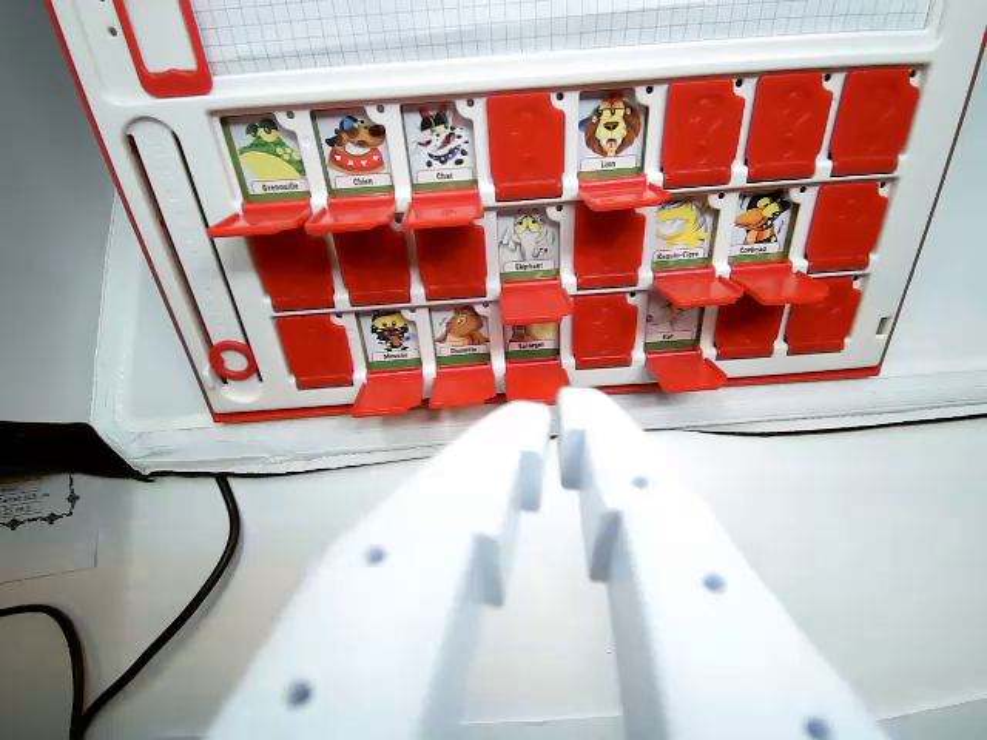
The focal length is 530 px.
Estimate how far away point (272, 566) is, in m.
0.25
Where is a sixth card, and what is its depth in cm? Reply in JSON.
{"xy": [671, 322], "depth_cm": 24.6}
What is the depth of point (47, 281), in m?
0.24
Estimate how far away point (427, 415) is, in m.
0.26
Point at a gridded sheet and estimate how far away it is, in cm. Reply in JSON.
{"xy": [557, 28], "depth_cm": 18.2}
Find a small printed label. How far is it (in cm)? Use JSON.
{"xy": [34, 507], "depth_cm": 26.1}
